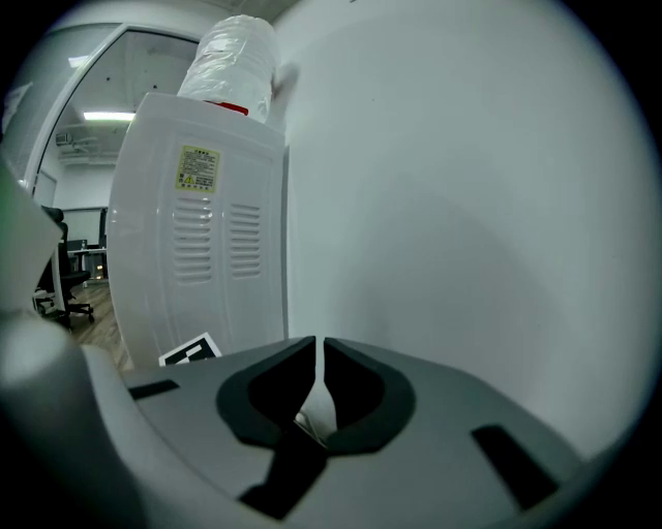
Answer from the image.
Prompt: Is pixel 403,135 located more distant from the camera compared to pixel 304,166?
Response: No

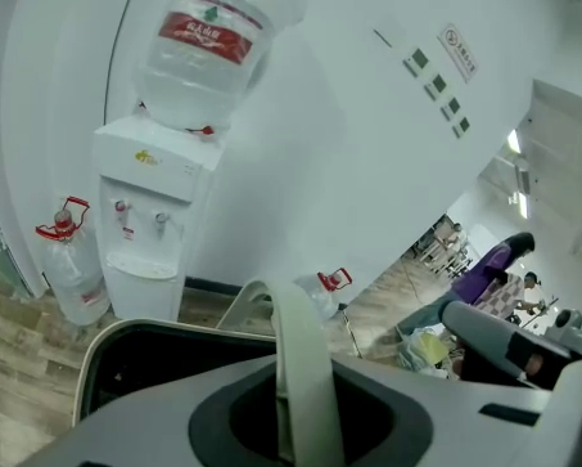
Prompt: Is pixel 350,119 located more distant from the camera compared to pixel 194,269?
Response: No

